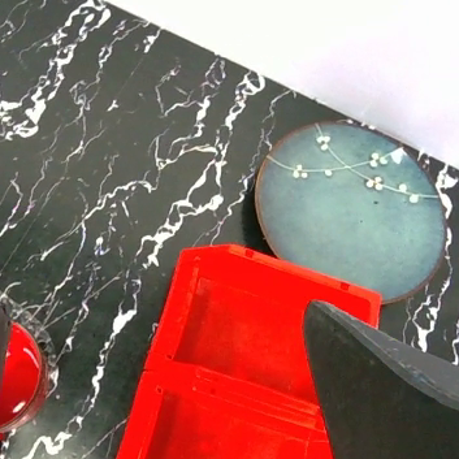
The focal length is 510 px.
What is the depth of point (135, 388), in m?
0.474
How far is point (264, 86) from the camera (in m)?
0.611
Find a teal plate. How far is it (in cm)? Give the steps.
Pixel: (353, 208)
Endpoints: (262, 165), (444, 246)
Apparent span = sqrt((444 - 262)^2 + (246 - 165)^2) = 199 px
True span: about 21.1 cm
Depth = focal length * true span / apparent span = 510 * 21.1 / 199 = 54.1 cm
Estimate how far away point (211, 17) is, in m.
0.578
